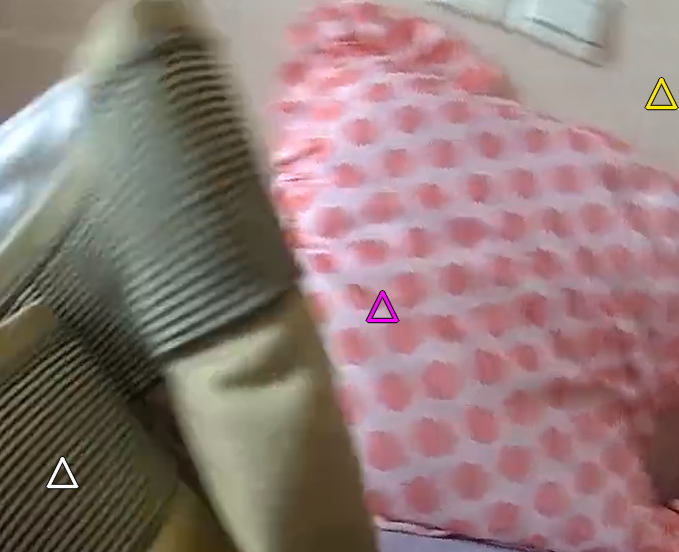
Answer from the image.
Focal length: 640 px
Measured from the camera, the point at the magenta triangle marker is 18.5 inches away.
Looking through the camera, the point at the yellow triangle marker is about 22.9 inches away.
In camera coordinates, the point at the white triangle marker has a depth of 2.9 inches.
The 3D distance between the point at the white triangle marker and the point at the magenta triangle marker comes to 15.8 inches.
